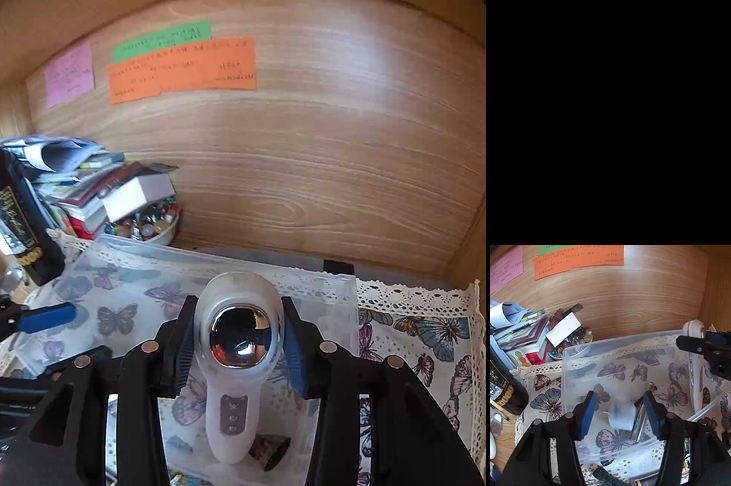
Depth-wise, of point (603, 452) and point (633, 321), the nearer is point (603, 452).
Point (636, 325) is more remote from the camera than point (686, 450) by 207 millimetres.
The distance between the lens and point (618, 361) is 249 millimetres.
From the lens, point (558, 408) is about 173 millimetres away.
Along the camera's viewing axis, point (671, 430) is 57 millimetres out.
